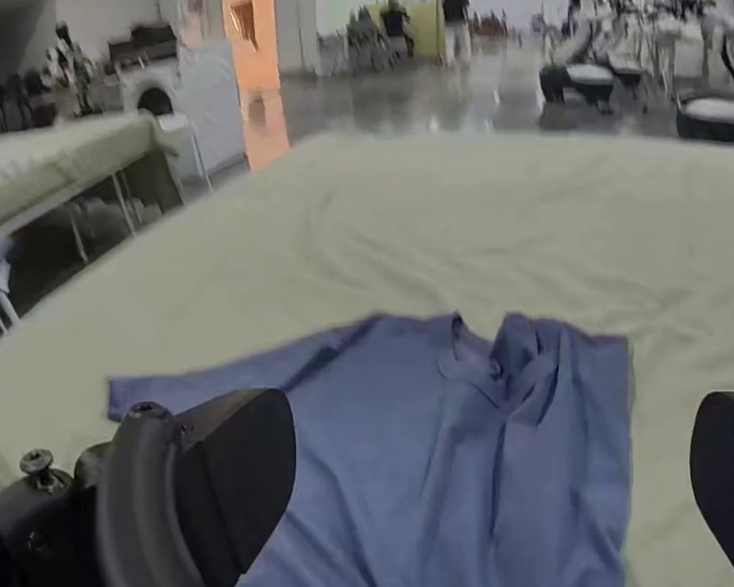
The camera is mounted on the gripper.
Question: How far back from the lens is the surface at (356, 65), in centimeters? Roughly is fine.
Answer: 650cm

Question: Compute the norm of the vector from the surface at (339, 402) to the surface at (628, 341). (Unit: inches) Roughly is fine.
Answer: 11in

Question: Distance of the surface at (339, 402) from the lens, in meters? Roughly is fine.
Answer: 0.37m

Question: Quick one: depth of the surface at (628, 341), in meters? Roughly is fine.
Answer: 0.36m

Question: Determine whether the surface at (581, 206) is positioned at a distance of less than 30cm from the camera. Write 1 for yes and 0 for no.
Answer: 0

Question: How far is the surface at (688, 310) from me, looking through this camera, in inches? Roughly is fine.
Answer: 15in

